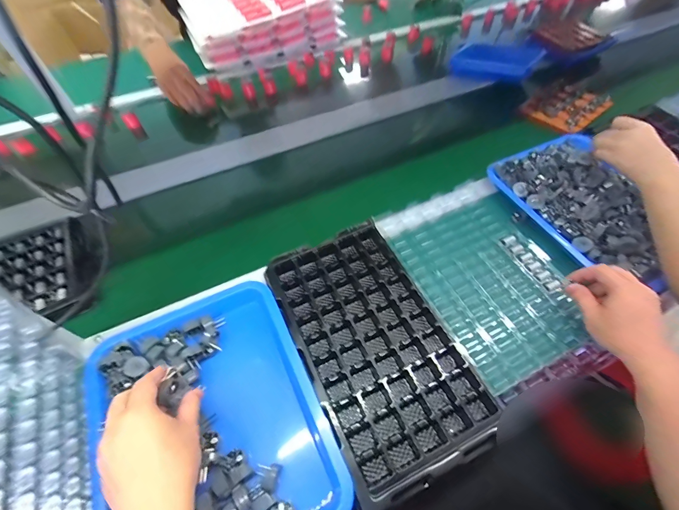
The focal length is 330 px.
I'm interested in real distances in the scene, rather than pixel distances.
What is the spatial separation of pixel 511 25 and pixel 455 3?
247 mm

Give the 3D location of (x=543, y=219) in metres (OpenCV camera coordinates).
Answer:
(0.357, -0.063, 0.570)

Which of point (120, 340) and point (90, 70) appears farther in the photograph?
point (90, 70)

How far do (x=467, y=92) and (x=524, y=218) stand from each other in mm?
687

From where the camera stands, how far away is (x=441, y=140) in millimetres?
1420

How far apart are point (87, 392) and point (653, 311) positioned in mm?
736

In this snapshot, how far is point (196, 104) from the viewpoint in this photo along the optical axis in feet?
2.737

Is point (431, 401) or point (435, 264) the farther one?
point (435, 264)

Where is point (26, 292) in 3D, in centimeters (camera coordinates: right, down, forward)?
(-51.6, 6.1, 53.6)

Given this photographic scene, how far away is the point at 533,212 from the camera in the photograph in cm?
58.1

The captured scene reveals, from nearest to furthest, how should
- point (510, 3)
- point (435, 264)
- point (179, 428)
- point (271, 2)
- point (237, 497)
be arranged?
1. point (179, 428)
2. point (237, 497)
3. point (435, 264)
4. point (271, 2)
5. point (510, 3)

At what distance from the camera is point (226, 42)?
931 mm

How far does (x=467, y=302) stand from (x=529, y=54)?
0.776 meters

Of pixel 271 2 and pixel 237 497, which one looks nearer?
pixel 237 497

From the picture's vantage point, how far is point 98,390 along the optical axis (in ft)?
1.432

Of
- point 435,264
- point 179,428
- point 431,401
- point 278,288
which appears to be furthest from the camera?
point 435,264

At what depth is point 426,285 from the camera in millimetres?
530

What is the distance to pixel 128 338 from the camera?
1.507ft

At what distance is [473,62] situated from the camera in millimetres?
962

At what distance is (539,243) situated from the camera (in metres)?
0.552

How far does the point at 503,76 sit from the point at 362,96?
964 millimetres

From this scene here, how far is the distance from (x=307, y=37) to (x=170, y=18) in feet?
1.464

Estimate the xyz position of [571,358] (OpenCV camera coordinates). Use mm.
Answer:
(322, 143, 452)
